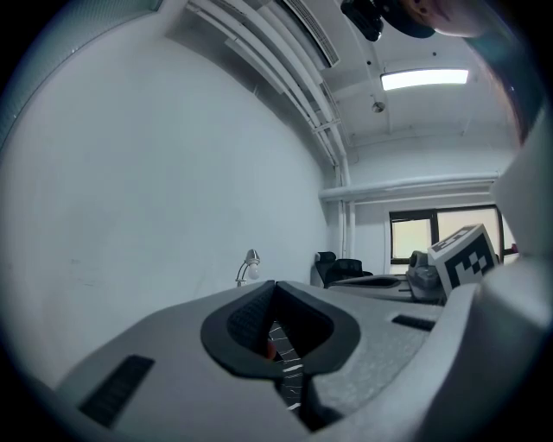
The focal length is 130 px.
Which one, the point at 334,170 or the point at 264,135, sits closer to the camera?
the point at 264,135

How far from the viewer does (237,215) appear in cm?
94.6

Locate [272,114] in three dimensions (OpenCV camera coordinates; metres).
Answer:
(-0.042, -1.351, 1.408)

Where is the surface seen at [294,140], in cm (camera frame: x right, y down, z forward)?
(27.9, -120.3, 179.3)

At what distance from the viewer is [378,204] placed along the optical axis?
6.887 feet

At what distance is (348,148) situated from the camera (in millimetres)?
2622

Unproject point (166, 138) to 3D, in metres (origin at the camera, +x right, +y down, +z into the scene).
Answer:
(-0.639, -0.472, 0.552)

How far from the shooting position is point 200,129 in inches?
28.55

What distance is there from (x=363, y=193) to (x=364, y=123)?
1709 mm

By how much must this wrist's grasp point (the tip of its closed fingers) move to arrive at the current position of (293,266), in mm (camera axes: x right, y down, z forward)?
(197, 503, 1359)

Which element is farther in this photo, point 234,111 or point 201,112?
point 234,111

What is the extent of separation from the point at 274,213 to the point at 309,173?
1.26m

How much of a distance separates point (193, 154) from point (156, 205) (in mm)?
388

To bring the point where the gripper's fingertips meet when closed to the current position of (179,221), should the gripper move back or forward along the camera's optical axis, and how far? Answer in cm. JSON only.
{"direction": "forward", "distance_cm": 52.2}

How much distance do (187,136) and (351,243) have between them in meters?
2.53

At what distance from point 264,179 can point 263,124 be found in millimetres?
661

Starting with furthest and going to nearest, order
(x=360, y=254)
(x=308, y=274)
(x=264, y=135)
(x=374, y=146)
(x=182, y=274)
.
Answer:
(x=374, y=146) > (x=360, y=254) > (x=308, y=274) > (x=264, y=135) > (x=182, y=274)

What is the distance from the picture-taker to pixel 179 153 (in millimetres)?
626

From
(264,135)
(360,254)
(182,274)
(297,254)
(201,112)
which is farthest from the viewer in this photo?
(360,254)

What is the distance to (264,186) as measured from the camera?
3.951 feet

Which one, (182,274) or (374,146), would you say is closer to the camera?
(182,274)

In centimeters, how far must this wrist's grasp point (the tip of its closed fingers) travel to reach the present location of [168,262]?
75.8

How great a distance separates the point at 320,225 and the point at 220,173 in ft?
6.42

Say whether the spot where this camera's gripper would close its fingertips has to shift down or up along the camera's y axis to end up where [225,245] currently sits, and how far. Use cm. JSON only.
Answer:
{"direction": "down", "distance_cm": 13.0}

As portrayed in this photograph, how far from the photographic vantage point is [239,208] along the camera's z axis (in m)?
0.97

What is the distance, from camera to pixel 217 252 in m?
0.80

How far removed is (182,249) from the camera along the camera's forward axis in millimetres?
633
